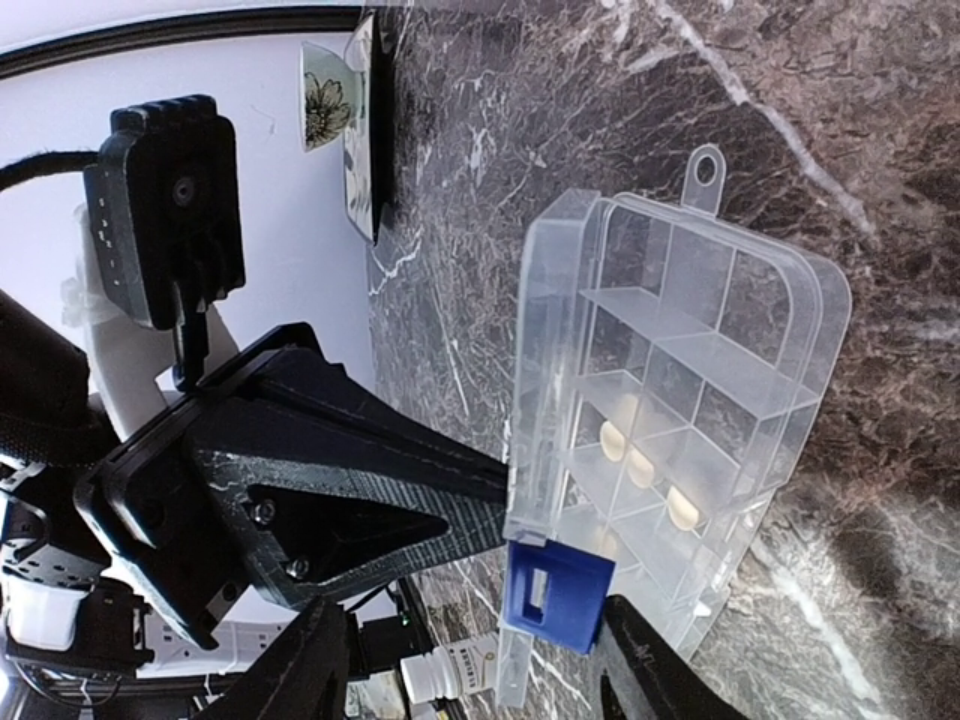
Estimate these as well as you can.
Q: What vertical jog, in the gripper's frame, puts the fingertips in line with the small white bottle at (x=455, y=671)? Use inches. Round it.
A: It's 7 in down.
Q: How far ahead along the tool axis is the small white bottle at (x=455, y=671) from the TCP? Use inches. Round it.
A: Close to 4 in.
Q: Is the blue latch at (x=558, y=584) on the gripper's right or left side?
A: Looks like right.
